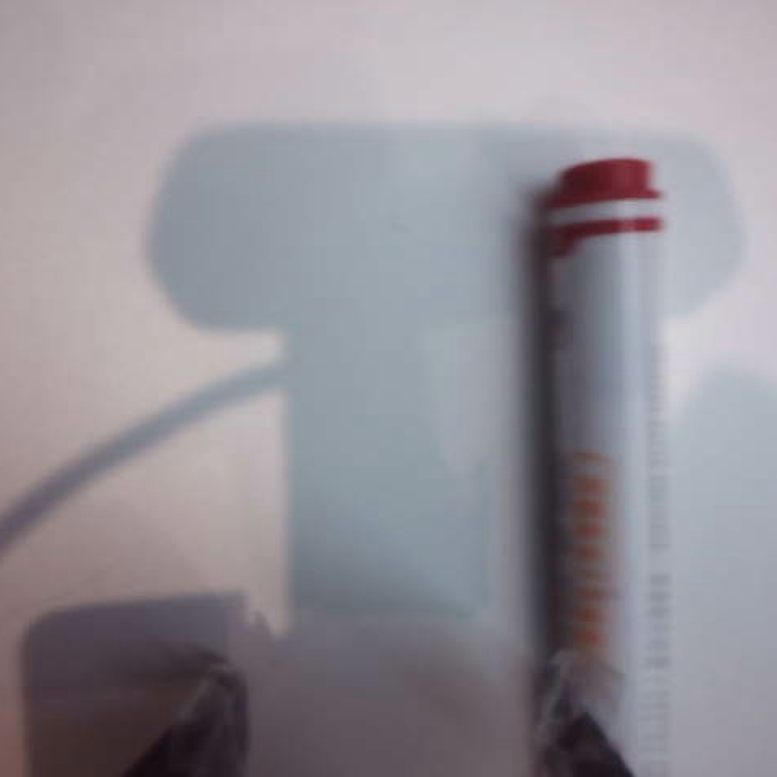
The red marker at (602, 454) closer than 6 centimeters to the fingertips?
yes
